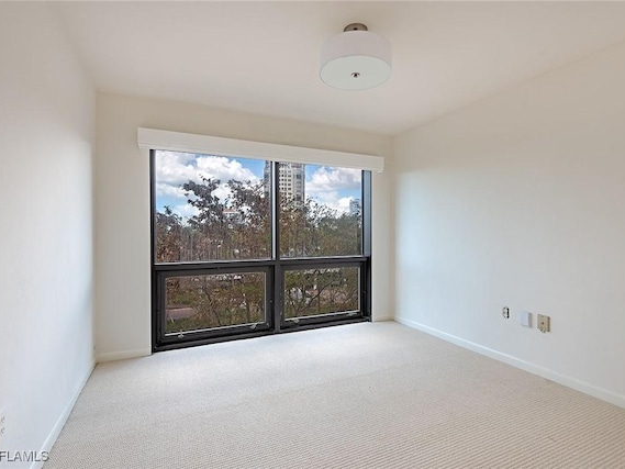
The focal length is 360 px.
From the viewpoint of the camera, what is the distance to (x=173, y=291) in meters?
3.46

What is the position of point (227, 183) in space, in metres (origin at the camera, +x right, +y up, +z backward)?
(-0.85, 0.51, -3.64)

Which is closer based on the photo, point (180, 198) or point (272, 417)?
point (272, 417)

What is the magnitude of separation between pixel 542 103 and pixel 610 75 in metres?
0.45

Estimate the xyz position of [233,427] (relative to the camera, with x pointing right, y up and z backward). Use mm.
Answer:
(-444, -1092, -2031)

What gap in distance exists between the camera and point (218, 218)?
3.61 metres

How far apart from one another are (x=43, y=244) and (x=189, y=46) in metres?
1.47

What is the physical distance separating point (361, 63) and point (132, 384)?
2677mm

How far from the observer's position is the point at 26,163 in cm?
162

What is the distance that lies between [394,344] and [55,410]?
8.67 ft

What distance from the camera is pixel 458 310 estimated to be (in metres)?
3.43

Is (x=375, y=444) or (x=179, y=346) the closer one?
(x=375, y=444)

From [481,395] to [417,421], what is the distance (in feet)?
1.97

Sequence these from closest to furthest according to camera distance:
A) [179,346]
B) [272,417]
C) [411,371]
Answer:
[272,417]
[411,371]
[179,346]

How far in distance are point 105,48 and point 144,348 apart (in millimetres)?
2405

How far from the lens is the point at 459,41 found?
2230mm

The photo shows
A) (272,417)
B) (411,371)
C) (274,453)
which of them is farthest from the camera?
(411,371)

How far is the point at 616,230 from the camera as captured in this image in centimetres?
223

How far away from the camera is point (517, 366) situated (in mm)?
2844

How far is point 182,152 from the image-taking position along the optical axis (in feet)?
11.0

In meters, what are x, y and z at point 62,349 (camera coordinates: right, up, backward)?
(-1.43, -0.66, -2.08)

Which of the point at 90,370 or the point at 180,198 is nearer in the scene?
the point at 90,370

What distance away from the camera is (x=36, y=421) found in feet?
5.57
